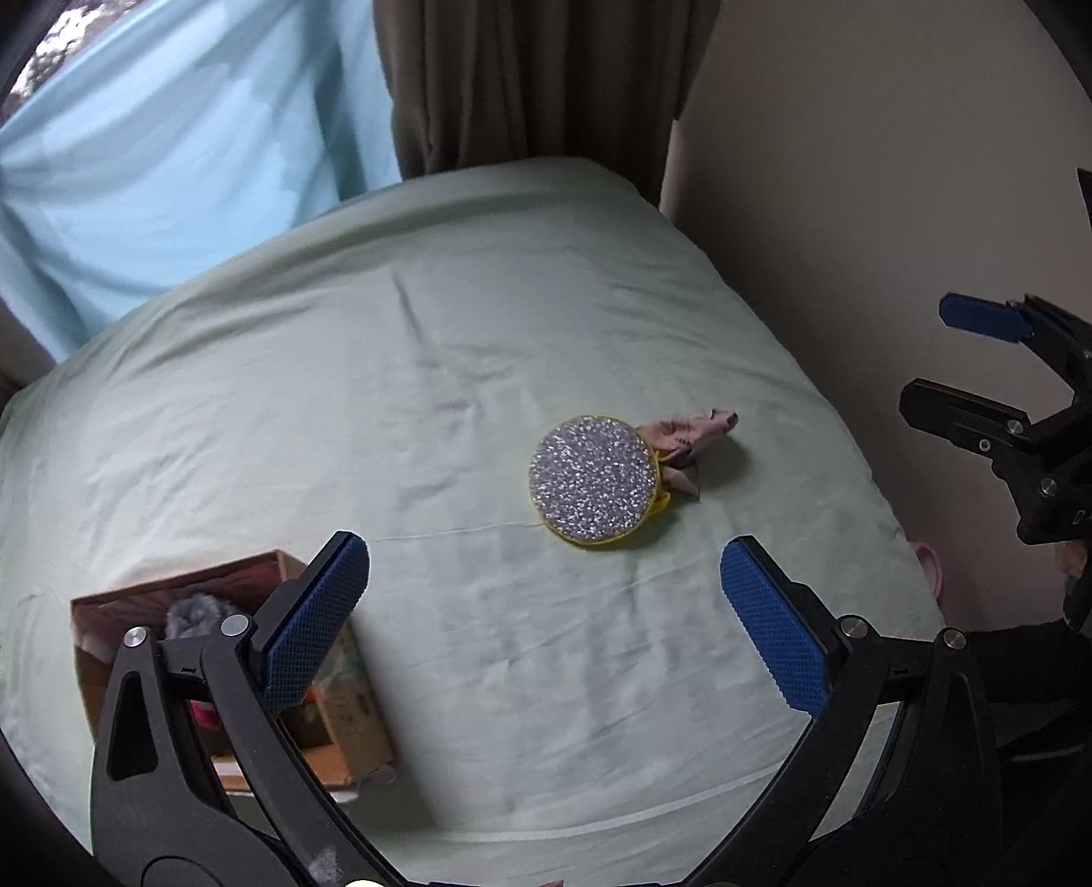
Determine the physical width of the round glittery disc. 10.5 cm.
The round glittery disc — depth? 34.4 cm.
